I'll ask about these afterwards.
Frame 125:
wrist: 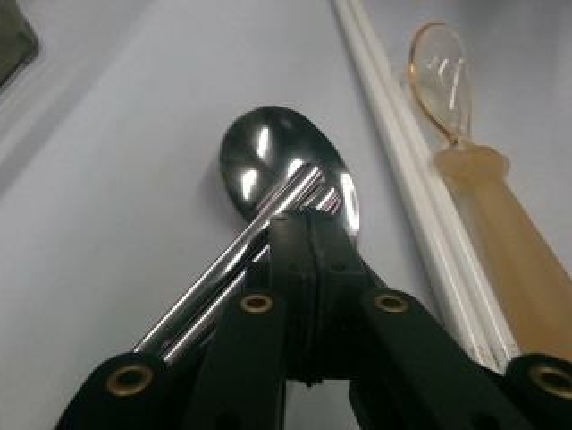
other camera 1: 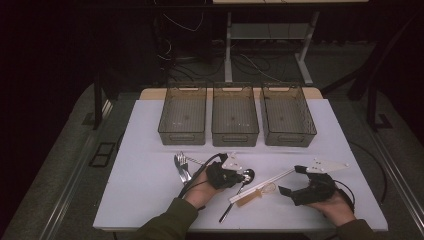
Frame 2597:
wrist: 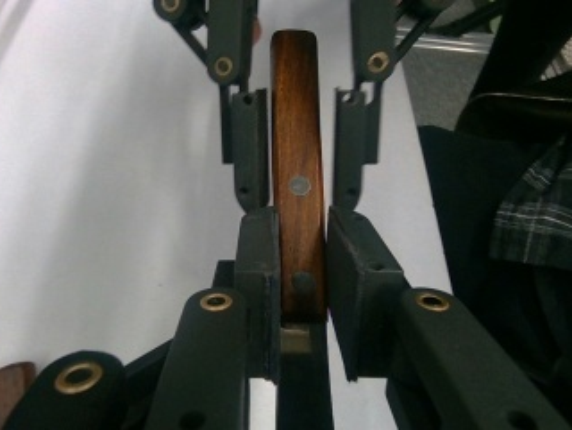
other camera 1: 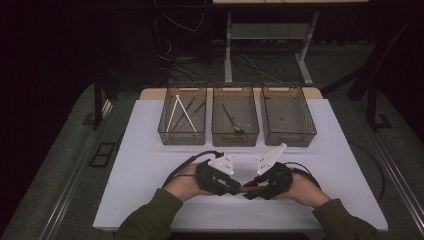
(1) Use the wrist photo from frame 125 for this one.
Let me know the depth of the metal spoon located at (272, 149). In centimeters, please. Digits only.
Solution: 10.2
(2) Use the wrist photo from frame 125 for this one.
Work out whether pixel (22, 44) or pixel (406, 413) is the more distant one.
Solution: pixel (22, 44)
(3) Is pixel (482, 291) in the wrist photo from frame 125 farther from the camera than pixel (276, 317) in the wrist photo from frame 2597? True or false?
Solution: True.
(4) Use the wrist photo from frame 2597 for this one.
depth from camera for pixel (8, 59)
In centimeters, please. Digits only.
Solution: 21.0
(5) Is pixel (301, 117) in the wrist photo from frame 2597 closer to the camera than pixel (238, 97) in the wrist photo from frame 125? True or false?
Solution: True.
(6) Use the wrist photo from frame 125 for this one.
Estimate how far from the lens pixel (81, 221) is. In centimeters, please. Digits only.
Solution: 11.7
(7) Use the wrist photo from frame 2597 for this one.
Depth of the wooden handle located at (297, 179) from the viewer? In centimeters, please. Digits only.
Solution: 9.7
